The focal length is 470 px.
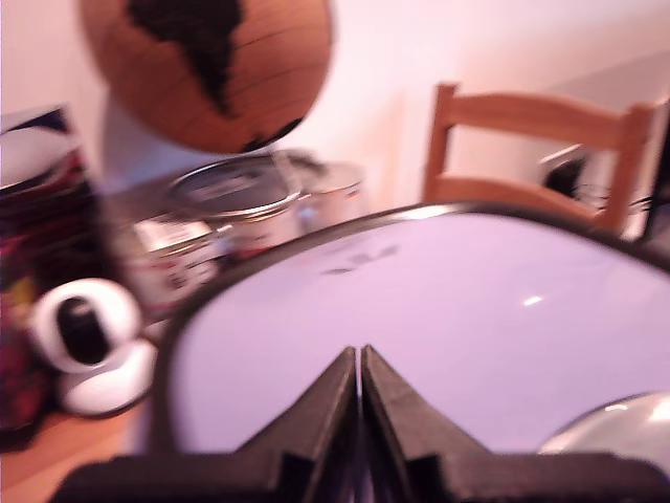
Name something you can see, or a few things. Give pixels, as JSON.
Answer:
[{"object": "round glossy lid", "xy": [441, 313]}]

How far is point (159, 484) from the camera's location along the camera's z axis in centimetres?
5.4

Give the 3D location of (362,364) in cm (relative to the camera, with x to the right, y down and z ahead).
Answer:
(0.6, 2.8, 11.8)

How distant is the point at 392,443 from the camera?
0.08 meters

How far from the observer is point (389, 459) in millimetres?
86

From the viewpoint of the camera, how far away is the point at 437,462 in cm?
5.7

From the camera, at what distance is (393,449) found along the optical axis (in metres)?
0.08

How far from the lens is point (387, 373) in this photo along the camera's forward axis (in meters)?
0.11

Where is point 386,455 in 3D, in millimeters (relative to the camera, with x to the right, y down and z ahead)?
(9, 39, 90)

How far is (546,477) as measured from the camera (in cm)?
5.3

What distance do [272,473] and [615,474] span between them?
0.126ft

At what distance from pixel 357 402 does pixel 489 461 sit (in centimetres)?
6.3

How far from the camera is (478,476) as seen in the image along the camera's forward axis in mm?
53
